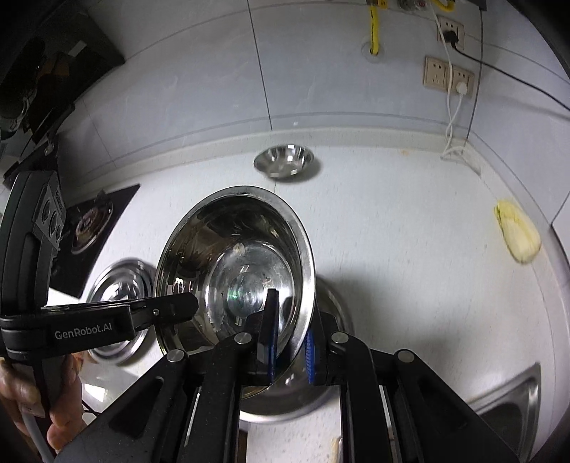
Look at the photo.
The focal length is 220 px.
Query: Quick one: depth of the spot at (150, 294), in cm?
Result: About 27.5 centimeters.
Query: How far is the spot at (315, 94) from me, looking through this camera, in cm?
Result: Its depth is about 42.8 centimeters.
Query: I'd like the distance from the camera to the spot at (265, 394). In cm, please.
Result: Somewhere near 20.6 centimeters.
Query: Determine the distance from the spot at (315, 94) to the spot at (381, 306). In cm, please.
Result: Roughly 46.4 centimeters in a straight line.
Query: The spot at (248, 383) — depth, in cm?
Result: I'd estimate 6.8 centimeters.
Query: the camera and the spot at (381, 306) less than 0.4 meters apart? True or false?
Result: true
